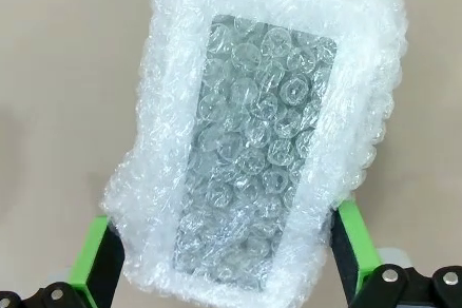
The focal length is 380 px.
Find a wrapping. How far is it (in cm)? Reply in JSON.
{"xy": [271, 70], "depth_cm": 12.0}
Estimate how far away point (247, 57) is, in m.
0.120
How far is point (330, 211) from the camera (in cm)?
13.2
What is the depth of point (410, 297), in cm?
8.5
